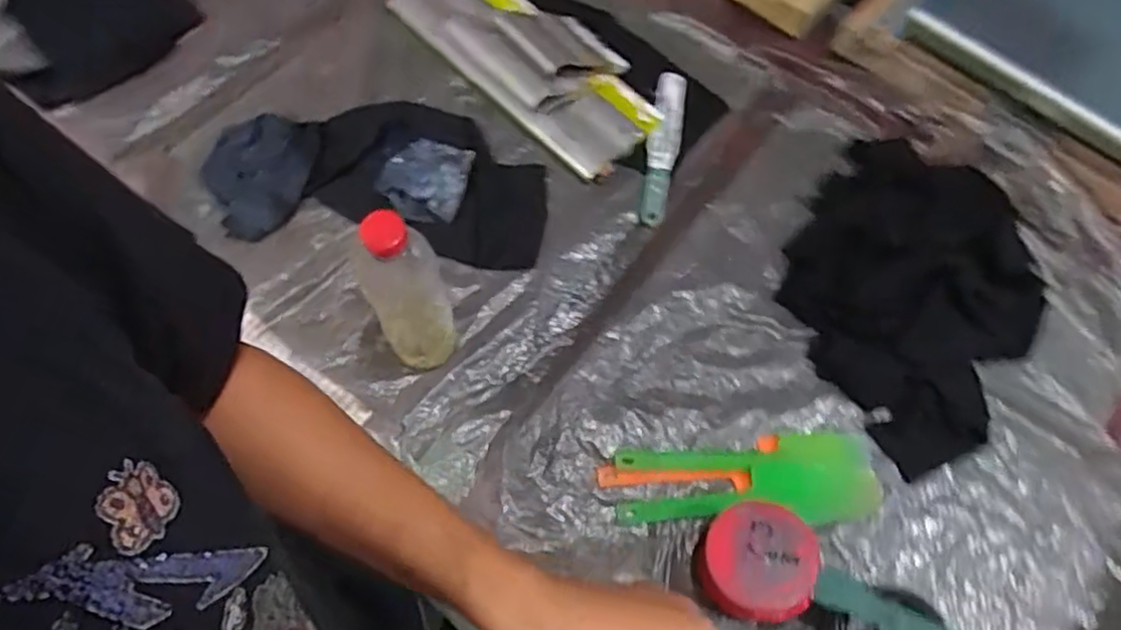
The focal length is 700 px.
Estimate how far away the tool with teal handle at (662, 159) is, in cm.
81.3
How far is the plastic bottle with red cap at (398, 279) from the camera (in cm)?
60.9
